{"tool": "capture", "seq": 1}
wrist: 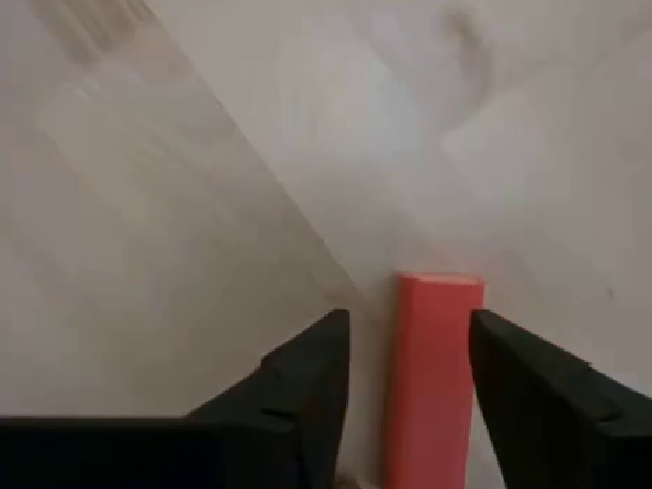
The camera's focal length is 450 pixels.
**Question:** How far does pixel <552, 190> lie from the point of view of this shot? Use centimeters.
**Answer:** 13.8 centimeters

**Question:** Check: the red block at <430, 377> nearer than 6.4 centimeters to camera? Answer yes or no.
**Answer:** No

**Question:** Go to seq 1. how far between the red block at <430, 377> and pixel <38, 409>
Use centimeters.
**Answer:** 12.3 centimeters

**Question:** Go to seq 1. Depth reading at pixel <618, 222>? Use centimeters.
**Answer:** 13.8 centimeters

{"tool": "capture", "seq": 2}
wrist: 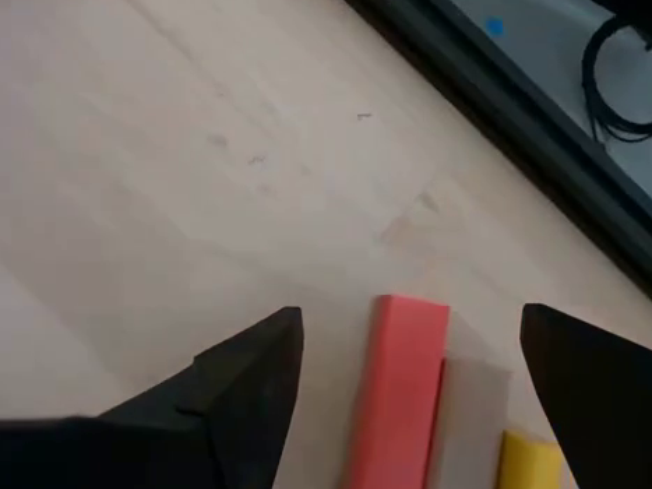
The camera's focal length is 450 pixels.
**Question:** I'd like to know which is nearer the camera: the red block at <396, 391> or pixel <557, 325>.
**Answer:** Pixel <557, 325>

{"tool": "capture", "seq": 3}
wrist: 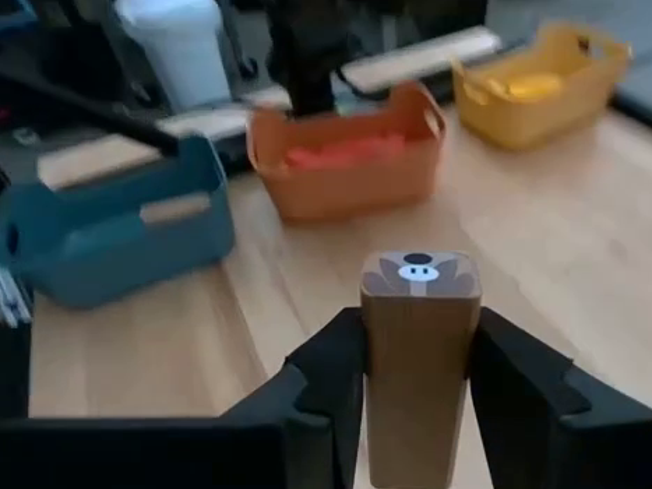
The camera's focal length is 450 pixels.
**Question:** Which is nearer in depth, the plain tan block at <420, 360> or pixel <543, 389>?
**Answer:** Pixel <543, 389>

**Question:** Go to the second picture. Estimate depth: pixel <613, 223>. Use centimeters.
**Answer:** 17.2 centimeters

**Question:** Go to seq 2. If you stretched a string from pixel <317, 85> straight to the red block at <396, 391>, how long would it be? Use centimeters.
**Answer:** 12.0 centimeters

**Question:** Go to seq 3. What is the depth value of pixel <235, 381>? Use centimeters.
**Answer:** 37.6 centimeters

